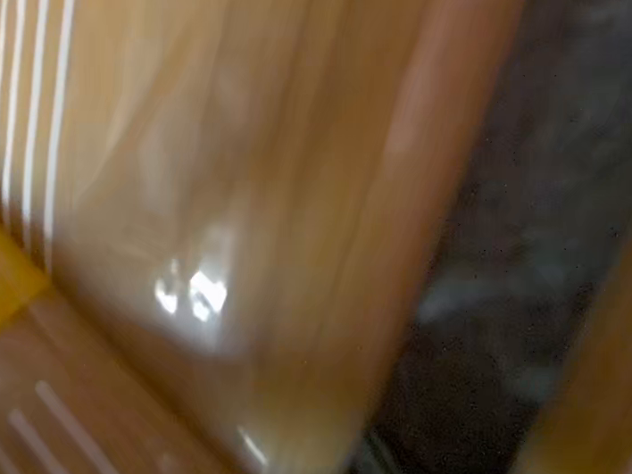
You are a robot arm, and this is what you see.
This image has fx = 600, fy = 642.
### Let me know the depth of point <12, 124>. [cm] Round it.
9 cm

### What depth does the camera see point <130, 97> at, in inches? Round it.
3 in

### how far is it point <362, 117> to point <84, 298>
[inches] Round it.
2 in

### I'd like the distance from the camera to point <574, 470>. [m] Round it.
0.09 m

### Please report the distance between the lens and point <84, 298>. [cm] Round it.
10 cm

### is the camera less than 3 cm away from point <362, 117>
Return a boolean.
false

